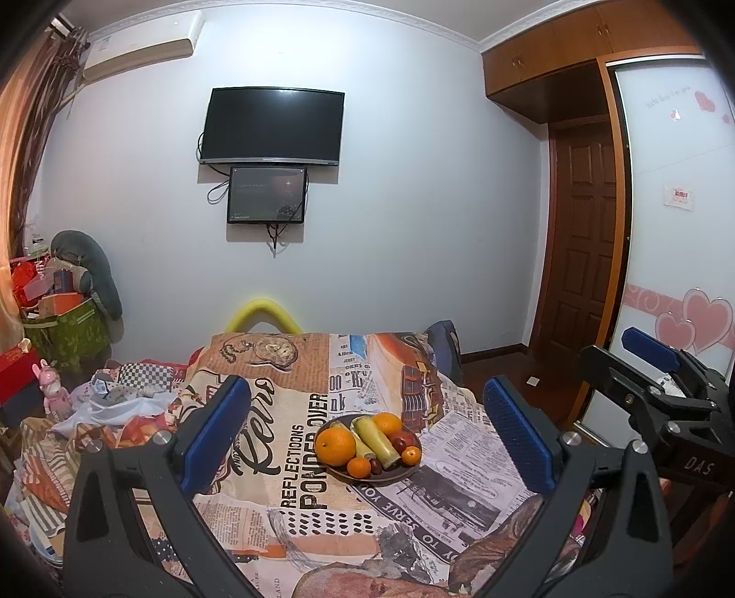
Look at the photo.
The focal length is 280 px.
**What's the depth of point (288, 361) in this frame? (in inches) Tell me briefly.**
That's 28.2in.

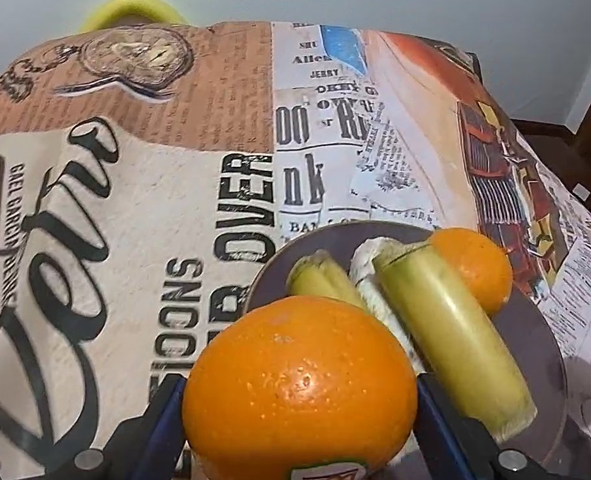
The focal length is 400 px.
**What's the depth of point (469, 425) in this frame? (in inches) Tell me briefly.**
That's 3.2in.

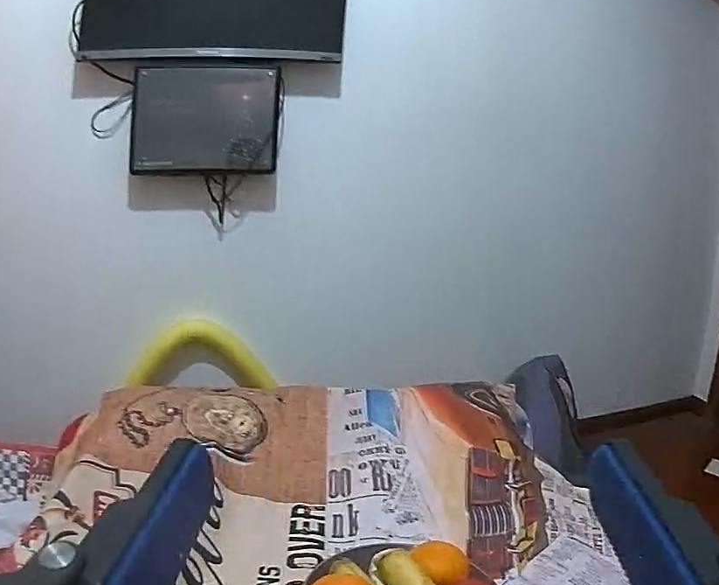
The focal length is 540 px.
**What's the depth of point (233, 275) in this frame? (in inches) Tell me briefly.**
That's 58.3in.

